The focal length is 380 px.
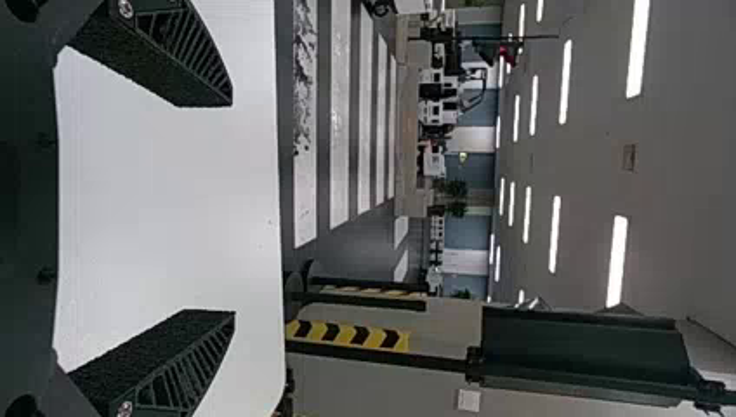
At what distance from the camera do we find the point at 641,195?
3.34 meters

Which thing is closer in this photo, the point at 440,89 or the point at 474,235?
the point at 440,89

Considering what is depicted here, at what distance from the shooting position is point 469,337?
2.30 metres

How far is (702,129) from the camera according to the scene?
8.425 ft

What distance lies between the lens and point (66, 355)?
0.28m

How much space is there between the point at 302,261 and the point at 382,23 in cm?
367.7

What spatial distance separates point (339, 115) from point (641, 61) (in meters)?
2.81

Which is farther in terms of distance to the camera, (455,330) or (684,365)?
(455,330)

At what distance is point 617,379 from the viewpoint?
4.340ft

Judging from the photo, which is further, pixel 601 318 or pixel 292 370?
pixel 292 370

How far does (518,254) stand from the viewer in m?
9.06

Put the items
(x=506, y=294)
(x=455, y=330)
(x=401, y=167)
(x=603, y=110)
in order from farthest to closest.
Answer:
(x=506, y=294) → (x=401, y=167) → (x=603, y=110) → (x=455, y=330)

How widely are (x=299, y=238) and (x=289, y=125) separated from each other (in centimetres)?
76.5

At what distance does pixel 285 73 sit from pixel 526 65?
26.884ft

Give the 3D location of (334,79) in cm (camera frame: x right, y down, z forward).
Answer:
(-33.4, -107.5, 316.6)

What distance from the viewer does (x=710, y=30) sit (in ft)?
8.37

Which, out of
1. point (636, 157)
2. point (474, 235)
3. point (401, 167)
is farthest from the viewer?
point (474, 235)

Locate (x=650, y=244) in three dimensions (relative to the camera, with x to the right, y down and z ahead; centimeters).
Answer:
(234.2, 31.6, 317.0)

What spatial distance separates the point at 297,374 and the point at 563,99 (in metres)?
5.48

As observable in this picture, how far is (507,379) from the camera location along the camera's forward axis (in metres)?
1.42

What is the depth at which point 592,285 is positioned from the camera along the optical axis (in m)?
4.37

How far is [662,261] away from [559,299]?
2.86 metres

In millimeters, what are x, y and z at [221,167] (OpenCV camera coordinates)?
(-187, -48, 462)
